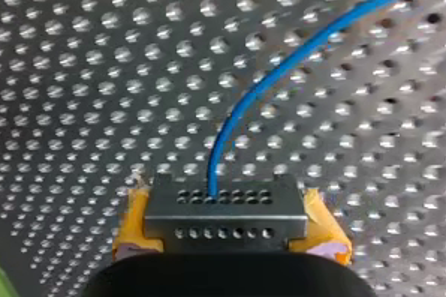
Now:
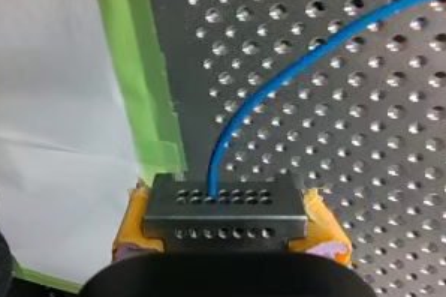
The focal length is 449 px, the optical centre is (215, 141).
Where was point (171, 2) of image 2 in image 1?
out of view
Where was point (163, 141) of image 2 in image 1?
out of view
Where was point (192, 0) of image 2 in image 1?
out of view
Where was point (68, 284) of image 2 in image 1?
out of view
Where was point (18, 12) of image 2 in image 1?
out of view
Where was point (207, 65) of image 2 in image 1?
out of view
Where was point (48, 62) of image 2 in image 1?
out of view
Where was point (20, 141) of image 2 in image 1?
out of view
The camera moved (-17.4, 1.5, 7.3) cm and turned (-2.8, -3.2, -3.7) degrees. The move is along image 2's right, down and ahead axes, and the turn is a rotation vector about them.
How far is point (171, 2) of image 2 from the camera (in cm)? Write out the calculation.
Same point in image 1: out of view, so can't triangulate
Estimated depth ≈ 27.2 cm
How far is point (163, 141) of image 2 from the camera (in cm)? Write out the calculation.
Same point in image 1: out of view, so can't triangulate
Estimated depth ≈ 34.0 cm
